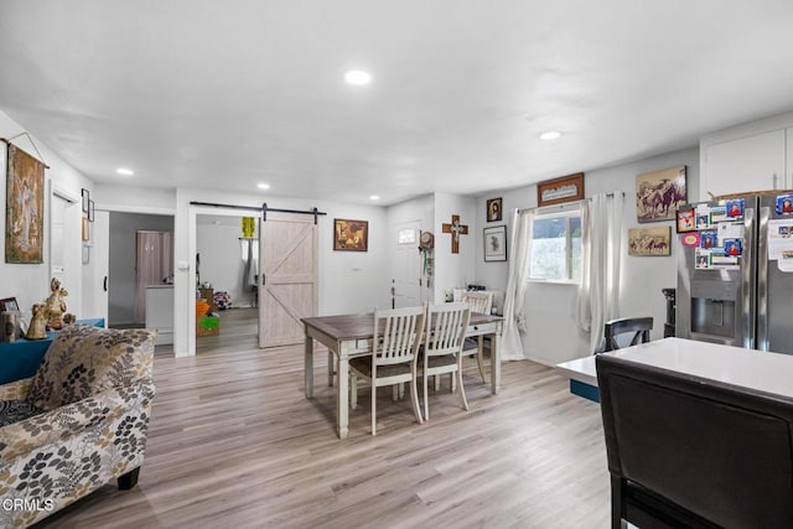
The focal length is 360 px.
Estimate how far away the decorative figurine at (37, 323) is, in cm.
249.6
